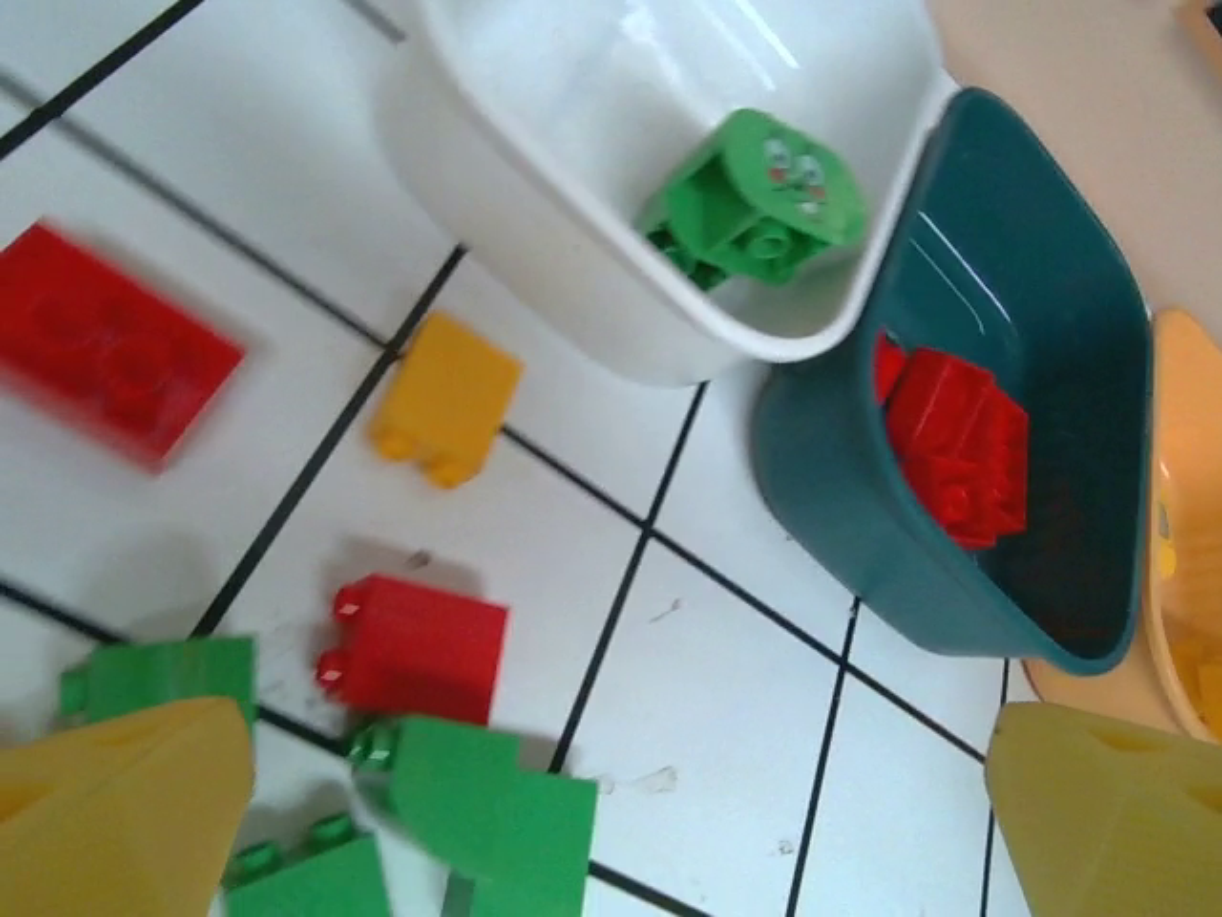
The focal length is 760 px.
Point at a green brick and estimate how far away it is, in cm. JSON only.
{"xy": [755, 191], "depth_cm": 22.5}
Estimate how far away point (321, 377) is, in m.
0.21
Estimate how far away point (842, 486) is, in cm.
24.5
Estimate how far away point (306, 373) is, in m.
0.20
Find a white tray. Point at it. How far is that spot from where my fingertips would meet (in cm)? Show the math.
Where the fingertips would meet: pixel (618, 738), depth ≈ 9.4 cm
White tray: pixel (556, 287), depth ≈ 22.9 cm
Ahead = object depth - fingertip depth = 22.9 - 9.4 = 13.5 cm
Right of the fingertips ≈ -1.7 cm
Down from the fingertips ≈ -8.7 cm
Straight-line distance = √(ahead² + right² + down²) = √(13.5² + (-1.7)² + (-8.7)²) = 16.2 cm
